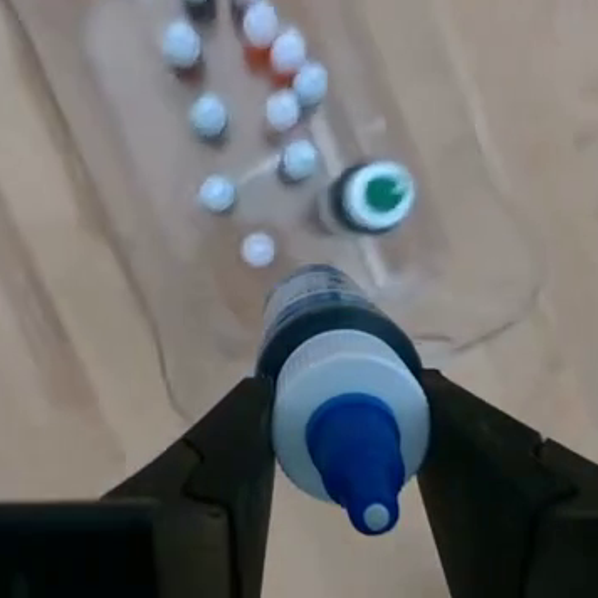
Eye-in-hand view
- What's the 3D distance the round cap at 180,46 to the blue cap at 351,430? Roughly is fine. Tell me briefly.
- About 0.30m.
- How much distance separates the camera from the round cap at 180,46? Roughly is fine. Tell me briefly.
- About 0.32m from the camera.
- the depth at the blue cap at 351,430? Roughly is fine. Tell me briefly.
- The depth is 0.09m.
